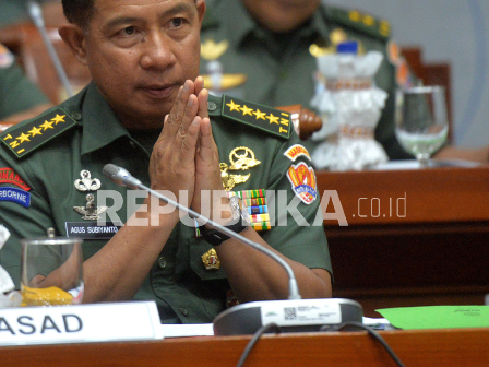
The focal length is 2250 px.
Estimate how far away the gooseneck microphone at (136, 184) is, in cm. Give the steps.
Opposite edges: (107, 163), (299, 291)
Actual size across the line of sight ≈ 31.7 cm
Size in the image = √((299 - 107)² + (291 - 163)²) = 231 px
Distance from the camera = focal length · actual size / size in the image = 2250 · 31.7 / 231 = 308.8 cm
